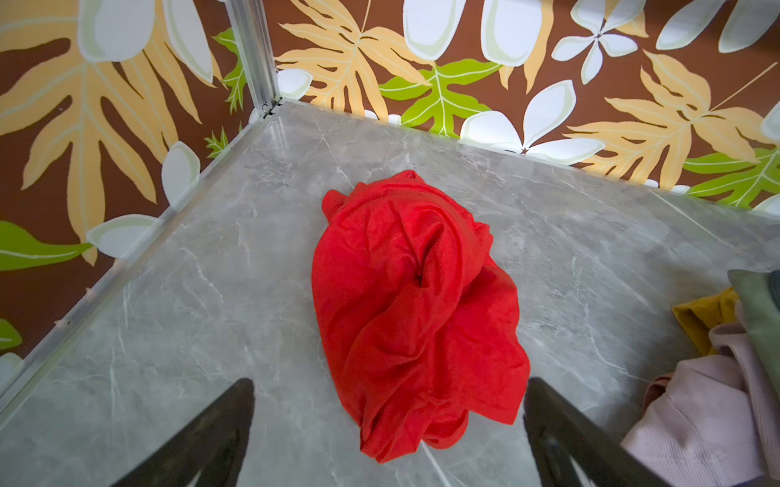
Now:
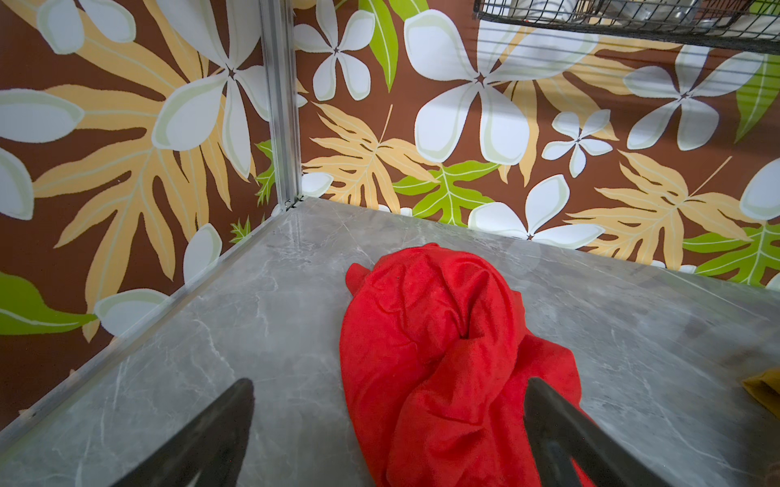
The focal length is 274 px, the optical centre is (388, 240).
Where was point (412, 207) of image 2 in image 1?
[400, 114]
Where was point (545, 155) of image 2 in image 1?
[555, 54]
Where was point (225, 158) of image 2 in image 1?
[178, 61]
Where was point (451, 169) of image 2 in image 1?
[445, 69]
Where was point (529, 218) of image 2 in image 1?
[526, 130]
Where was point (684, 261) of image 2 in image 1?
[679, 181]
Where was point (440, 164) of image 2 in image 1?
[433, 63]
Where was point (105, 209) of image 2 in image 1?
[58, 143]
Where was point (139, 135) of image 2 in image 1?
[64, 48]
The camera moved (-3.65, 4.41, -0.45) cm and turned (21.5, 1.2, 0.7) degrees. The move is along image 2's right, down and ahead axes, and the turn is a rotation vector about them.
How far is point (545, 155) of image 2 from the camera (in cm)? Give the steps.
Same point in image 1: (555, 54)
Lens distortion: small, but non-square pixels can throw off triangulation
Depth ≈ 44.8 cm
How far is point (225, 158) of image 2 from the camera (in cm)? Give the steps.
Same point in image 1: (178, 61)
Lens distortion: small, but non-square pixels can throw off triangulation
Depth ≈ 39.5 cm
